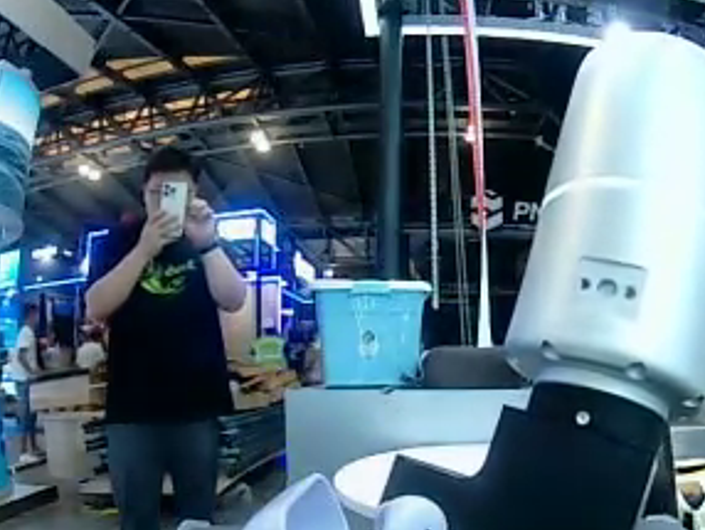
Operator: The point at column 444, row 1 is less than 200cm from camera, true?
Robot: No.
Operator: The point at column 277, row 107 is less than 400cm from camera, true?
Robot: No.
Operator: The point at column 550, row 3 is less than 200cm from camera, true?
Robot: No.
